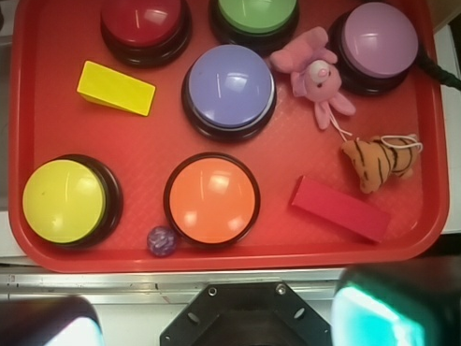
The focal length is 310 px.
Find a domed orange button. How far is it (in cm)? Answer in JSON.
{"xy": [213, 200], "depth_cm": 25.8}
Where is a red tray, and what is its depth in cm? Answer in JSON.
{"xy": [41, 87], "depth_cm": 29.9}
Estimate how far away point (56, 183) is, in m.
0.254
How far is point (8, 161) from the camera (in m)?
0.302
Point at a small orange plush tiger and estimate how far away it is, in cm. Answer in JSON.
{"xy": [379, 160], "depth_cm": 25.7}
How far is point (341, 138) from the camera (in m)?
0.293
